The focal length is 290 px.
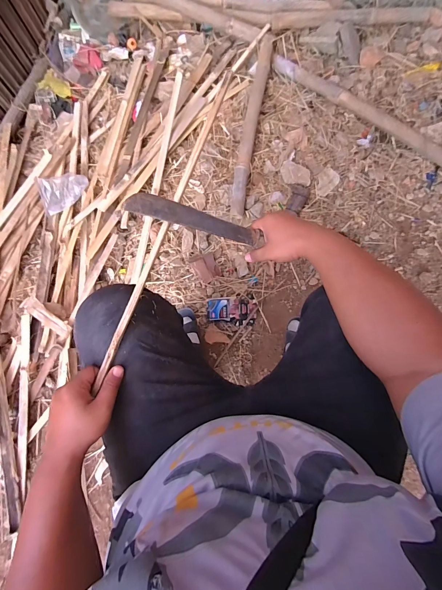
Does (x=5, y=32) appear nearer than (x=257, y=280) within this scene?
No

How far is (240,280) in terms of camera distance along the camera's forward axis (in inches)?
34.39

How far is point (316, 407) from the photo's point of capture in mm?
439

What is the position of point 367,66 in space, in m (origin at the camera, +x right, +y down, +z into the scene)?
(0.517, -0.806, 1.018)

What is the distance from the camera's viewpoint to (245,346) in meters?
0.847

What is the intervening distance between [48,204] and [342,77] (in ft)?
3.533

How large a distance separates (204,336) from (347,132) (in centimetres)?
81.3

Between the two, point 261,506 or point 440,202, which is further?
point 440,202

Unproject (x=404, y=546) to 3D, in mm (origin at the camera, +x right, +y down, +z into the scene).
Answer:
(129, 177, 204)

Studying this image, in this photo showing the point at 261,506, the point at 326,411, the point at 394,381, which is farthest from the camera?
the point at 326,411

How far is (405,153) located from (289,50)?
1.819ft

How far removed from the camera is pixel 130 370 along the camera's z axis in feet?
1.404

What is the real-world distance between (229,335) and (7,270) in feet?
2.313

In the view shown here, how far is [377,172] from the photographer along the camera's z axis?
0.927m

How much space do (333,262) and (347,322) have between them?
82mm

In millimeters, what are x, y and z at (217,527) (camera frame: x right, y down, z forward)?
(-3, 199, 247)

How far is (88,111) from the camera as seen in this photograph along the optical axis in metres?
1.031

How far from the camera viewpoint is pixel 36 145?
1037 mm

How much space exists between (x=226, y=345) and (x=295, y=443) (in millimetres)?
510

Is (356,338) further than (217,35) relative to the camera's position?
No

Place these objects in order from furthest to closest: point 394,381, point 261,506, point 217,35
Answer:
point 217,35
point 394,381
point 261,506

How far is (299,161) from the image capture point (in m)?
0.947

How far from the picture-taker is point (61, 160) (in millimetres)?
967
